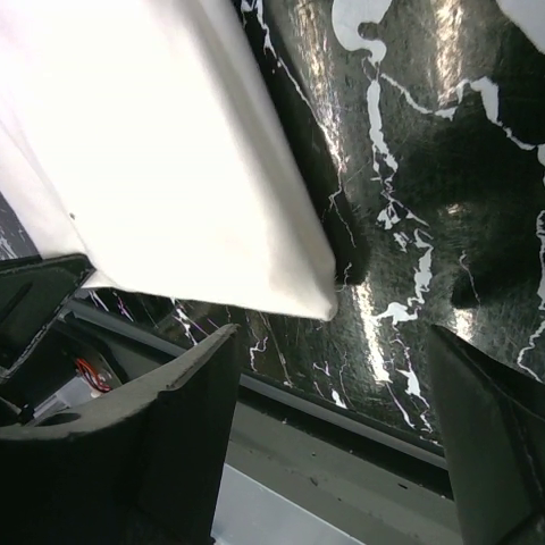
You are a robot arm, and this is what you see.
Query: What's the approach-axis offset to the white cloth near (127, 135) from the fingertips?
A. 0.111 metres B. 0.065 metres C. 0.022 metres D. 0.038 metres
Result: B
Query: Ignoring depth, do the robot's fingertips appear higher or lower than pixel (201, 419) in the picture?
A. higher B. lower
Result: A
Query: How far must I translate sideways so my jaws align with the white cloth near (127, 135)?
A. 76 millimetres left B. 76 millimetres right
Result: A
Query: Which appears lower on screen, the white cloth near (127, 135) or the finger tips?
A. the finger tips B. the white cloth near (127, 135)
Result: A
